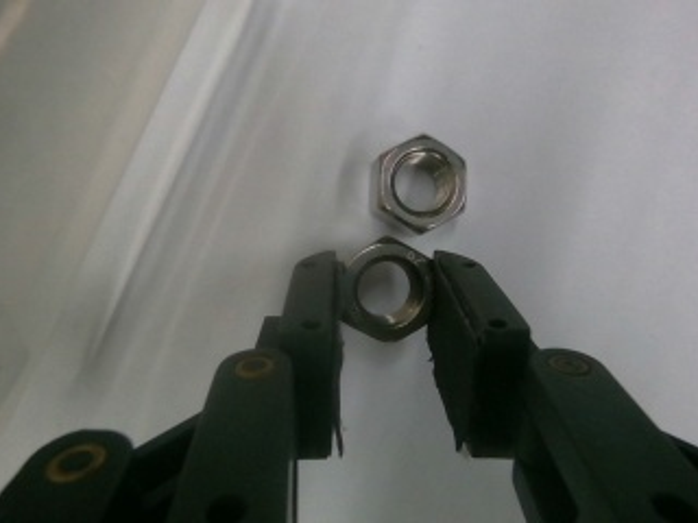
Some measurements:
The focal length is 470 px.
Input: I'd like to know the width of the small metal nut at x=422, y=155. (in centimeters) Roughly is fine.
Output: 2
